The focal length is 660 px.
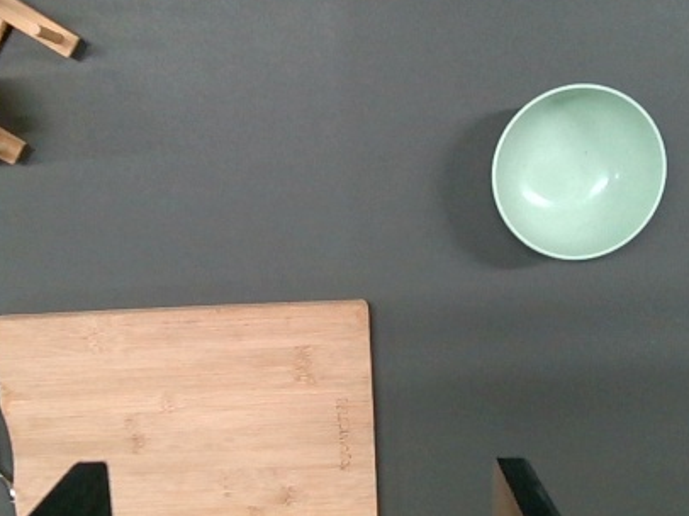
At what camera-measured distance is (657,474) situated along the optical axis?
605 millimetres

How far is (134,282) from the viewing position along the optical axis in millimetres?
576

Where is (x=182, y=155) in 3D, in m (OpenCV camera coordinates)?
(-0.137, -0.087, 0.557)

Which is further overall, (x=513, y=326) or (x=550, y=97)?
(x=513, y=326)

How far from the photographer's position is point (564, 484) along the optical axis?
23.90 inches

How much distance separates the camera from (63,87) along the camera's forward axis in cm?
54.8

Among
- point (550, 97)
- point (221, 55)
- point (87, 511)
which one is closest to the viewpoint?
point (87, 511)

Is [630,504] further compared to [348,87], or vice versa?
[630,504]

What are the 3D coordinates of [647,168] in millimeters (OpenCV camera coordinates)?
(238, -70, 513)

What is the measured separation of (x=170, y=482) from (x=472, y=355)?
29.6cm

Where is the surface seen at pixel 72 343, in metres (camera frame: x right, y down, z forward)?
(-0.238, 0.075, 0.573)

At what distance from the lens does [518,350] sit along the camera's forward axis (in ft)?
1.921

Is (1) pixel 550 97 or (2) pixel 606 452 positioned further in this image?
(2) pixel 606 452

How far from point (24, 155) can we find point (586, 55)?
48.0cm

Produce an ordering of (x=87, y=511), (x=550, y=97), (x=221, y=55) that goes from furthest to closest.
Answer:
(x=221, y=55) → (x=550, y=97) → (x=87, y=511)

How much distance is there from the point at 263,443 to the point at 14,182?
314mm

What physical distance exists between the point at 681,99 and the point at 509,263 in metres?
0.198

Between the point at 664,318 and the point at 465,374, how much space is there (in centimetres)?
18.2

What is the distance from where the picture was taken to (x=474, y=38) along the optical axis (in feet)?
1.771

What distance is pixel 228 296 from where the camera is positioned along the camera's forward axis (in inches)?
22.74

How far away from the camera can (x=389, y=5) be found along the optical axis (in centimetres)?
53.6

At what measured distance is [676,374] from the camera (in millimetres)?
588

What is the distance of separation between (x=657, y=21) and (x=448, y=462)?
1.383 feet
